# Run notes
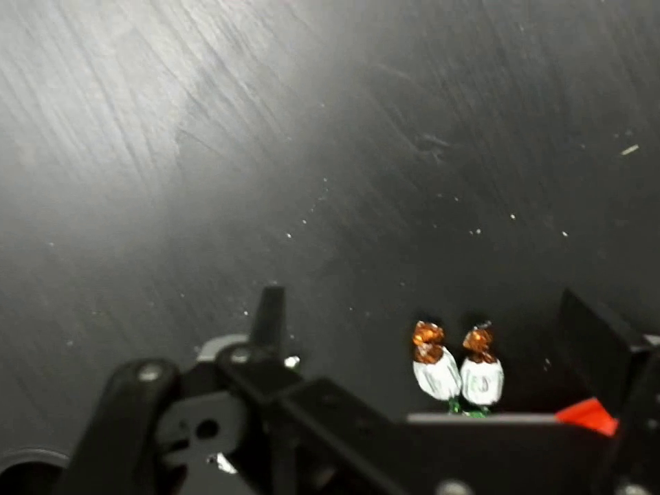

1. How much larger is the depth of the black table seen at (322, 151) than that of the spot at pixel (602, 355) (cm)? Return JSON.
{"result_cm": 11.1}
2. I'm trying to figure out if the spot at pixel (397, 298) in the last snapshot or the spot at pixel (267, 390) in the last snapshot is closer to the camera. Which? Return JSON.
{"result": "spot at pixel (267, 390) in the last snapshot"}
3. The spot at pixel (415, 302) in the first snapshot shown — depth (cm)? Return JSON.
{"result_cm": 26.0}
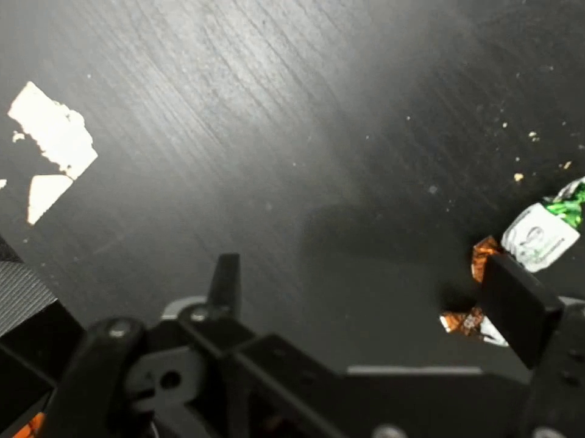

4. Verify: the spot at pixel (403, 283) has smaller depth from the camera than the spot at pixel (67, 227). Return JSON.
{"result": true}
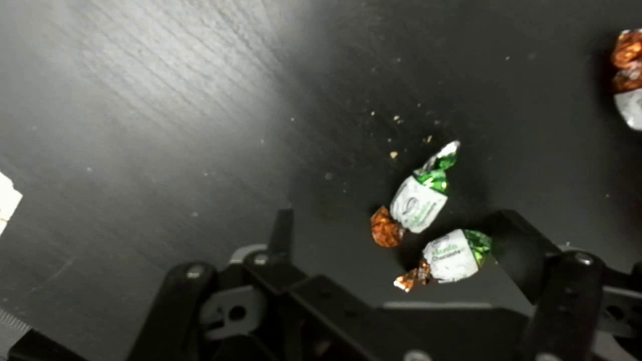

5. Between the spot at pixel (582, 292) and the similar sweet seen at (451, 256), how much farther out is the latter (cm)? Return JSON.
{"result_cm": 7.8}
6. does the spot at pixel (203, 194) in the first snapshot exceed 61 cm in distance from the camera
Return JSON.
{"result": false}
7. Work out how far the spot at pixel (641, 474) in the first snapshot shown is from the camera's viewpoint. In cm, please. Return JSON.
{"result_cm": 7.3}
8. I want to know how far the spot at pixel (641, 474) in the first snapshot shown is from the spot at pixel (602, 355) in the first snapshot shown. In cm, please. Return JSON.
{"result_cm": 6.8}
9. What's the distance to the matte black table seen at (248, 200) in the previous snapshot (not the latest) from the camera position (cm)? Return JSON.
{"result_cm": 20.6}
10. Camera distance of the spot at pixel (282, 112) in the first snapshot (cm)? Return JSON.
{"result_cm": 24.2}
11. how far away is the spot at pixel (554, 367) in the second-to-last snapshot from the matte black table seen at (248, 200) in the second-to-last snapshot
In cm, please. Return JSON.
{"result_cm": 14.2}
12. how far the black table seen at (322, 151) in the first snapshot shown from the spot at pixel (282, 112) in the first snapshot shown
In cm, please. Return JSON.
{"result_cm": 2.7}
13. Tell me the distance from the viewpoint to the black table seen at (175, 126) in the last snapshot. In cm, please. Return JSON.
{"result_cm": 16.8}
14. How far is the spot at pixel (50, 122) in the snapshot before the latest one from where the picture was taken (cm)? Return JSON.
{"result_cm": 21.9}
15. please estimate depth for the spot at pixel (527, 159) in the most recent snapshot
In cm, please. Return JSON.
{"result_cm": 16.2}
